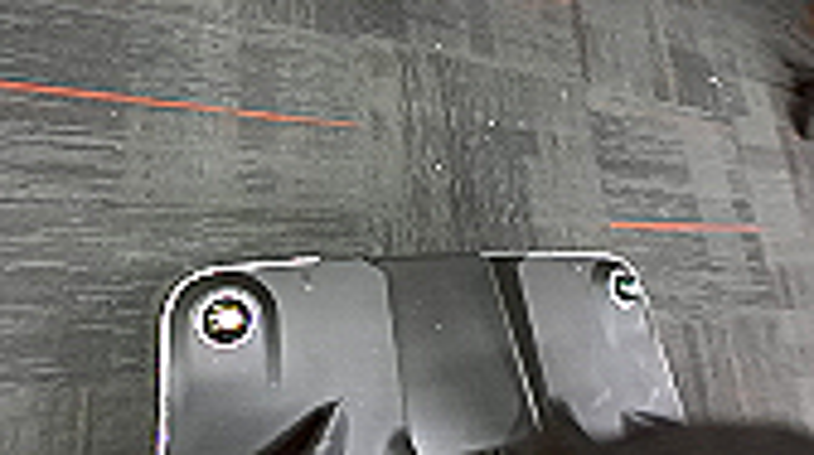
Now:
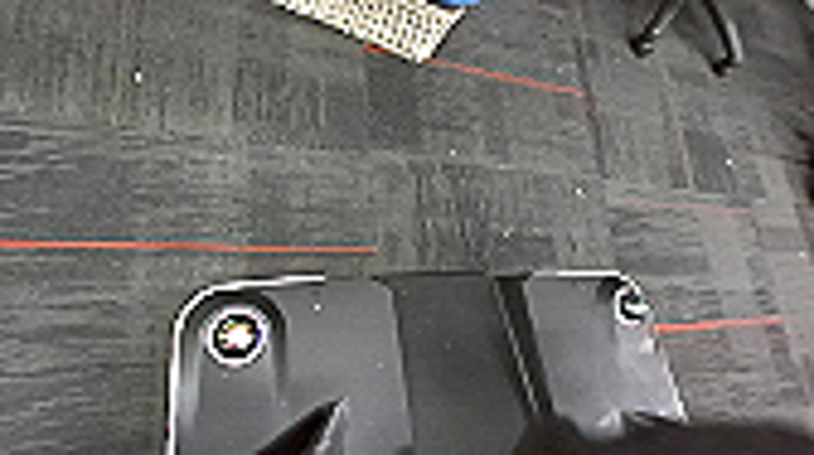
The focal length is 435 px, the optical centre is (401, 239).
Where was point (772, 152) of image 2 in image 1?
[757, 75]
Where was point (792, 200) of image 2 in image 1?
[774, 122]
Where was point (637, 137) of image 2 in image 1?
[622, 49]
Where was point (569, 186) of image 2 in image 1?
[553, 87]
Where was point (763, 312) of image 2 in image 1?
[739, 220]
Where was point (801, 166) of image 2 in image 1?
[787, 93]
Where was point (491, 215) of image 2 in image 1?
[476, 104]
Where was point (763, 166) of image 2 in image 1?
[747, 88]
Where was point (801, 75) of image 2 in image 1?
[791, 5]
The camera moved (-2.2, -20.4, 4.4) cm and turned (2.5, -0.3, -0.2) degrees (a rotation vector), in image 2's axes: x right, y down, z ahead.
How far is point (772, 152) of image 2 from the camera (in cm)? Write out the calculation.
Same point in image 1: (757, 75)
Lens distortion: small
With the camera's turn undone = (757, 75) rotated by (-2.5, 0.3, 0.2) degrees = (756, 97)
Parallax in y = 97 - 152 = -55 px
Pixels from centre = 97 - 239 = -142 px
Depth = (focal length × move down - pixels from centre × move ahead) / parallax = (435 × (-20.4) - (-142) × 4.4) / (-55) = (-8874 - (-624.8)) / (-55) = -8249.2 / (-55) = 150.0 cm
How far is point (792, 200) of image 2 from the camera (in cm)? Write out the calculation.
Same point in image 1: (774, 122)
Lens distortion: small
With the camera's turn undone = (774, 122) rotated by (-2.5, 0.3, 0.2) degrees = (774, 143)
Parallax in y = 143 - 200 = -57 px
Pixels from centre = 143 - 239 = -96 px
Depth = (focal length × move down - pixels from centre × move ahead) / parallax = (435 × (-20.4) - (-96) × 4.4) / (-57) = (-8874 - (-422.4)) / (-57) = -8451.6 / (-57) = 148.3 cm
